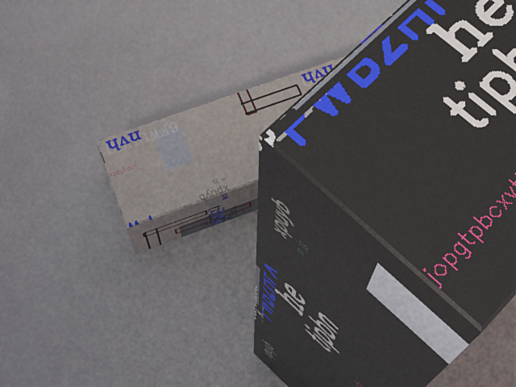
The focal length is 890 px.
The camera sees pixel (x=293, y=362) at a depth of 14 inches.
The z-distance from the camera to pixel (x=455, y=221) is 8 inches.
Out of pixel (x=484, y=154) and pixel (x=39, y=10), closest to the camera is pixel (x=484, y=154).
The depth at pixel (x=228, y=69) is 18 inches.
Seen from the camera, of pixel (x=285, y=81) and pixel (x=511, y=226) the further one is pixel (x=285, y=81).
